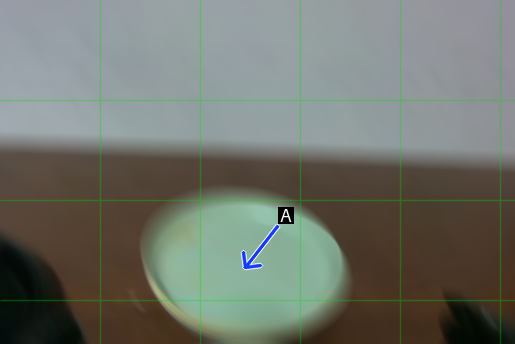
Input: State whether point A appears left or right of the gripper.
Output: left
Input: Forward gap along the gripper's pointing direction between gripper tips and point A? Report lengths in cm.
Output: about 22.2 cm
